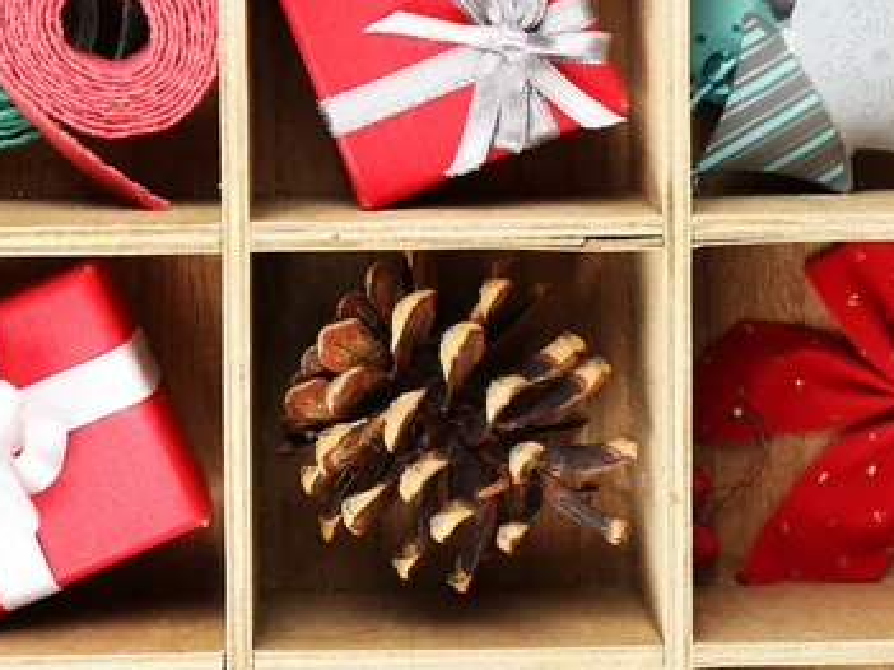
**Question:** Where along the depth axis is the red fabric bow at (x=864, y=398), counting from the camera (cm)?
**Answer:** 49.0

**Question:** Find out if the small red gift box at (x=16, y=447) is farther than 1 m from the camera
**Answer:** No

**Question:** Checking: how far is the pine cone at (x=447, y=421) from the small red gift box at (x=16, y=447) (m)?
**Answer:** 0.085

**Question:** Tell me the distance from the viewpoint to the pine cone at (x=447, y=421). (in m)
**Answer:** 0.453

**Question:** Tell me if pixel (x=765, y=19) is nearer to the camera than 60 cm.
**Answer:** Yes

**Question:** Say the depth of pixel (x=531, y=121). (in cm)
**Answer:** 45.4

